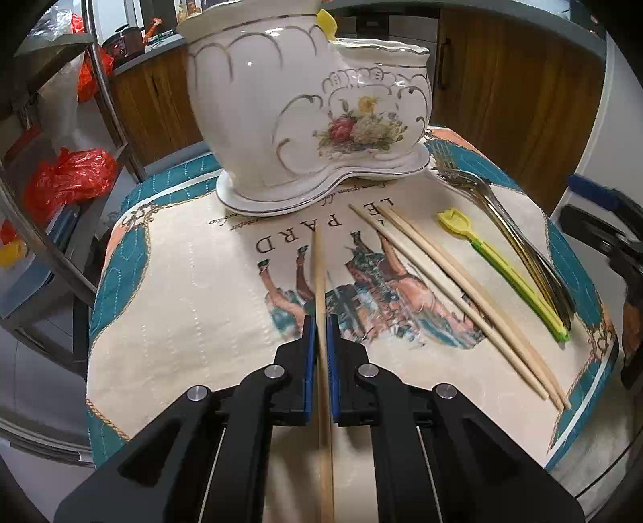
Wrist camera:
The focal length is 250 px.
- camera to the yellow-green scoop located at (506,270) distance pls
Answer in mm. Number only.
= 133
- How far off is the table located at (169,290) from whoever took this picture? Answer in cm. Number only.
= 14.7
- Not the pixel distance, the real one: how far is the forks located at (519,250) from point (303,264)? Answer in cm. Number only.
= 16.7
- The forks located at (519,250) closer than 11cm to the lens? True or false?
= False
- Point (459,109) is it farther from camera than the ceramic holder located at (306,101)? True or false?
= True
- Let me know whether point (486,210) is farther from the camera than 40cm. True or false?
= False
